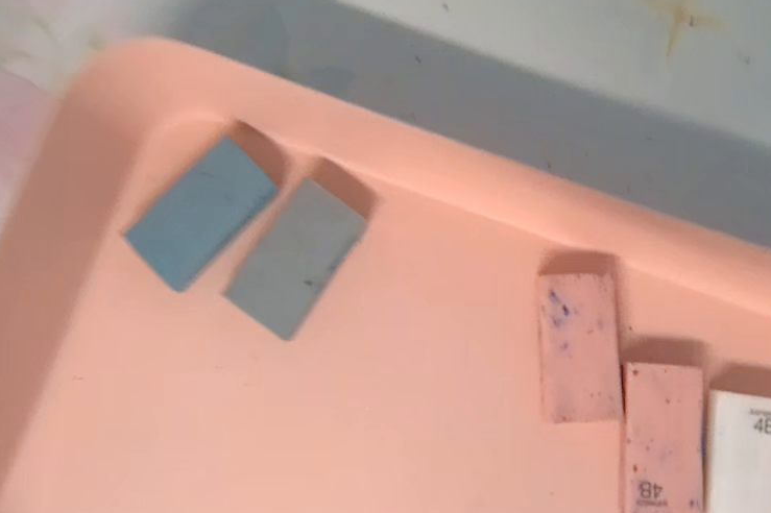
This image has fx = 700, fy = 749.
Does the blue eraser @ [203, 210] come before or after the image centre in a right-to-left scan?

After

As the camera sees it, on which side, right or left, is the blue eraser @ [203, 210] free to be touched without a sideways swipe also catching the pink eraser @ [579, 297]?

Left

If the white eraser @ [746, 418] were spun around to face directly toward the pink eraser @ [579, 297], which side of the picture would it be facing, left or right?

Left

Would the white eraser @ [746, 418] be cut away before the middle if you cropped the photo bit by bit from its left side?

No

